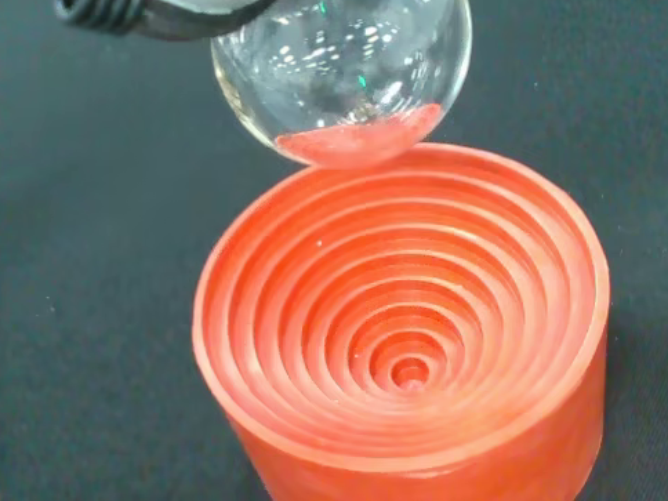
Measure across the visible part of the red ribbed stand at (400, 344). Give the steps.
True size ≈ 9.3 cm
Edges: (193, 344), (606, 344)
Apparent size = 606 - 193 = 413 px
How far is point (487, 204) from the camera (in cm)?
22.2
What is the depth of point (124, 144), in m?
0.353
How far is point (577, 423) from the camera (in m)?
0.186
